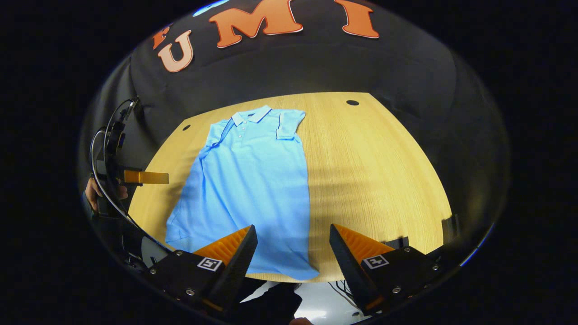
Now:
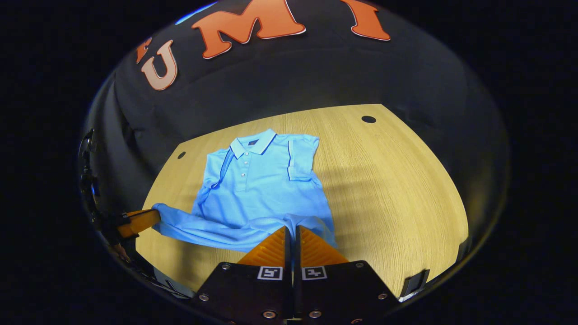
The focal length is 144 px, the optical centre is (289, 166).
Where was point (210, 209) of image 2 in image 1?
[208, 163]
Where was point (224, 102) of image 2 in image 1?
[230, 83]
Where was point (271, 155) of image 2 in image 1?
[265, 123]
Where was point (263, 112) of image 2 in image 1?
[263, 93]
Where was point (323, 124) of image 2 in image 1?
[312, 104]
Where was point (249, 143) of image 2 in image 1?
[248, 115]
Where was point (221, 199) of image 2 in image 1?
[219, 154]
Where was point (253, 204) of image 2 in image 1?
[245, 156]
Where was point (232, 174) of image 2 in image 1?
[231, 136]
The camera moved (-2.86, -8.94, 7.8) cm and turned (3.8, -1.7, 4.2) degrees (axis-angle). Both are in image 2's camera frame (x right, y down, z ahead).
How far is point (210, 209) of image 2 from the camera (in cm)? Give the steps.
Match in image 1: (208, 163)
Lens distortion: too large to triangulate
Depth by eye: about 30.2 cm
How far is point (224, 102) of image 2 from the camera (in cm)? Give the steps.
Match in image 1: (230, 83)
Lens distortion: too large to triangulate
Depth by eye: about 49.0 cm
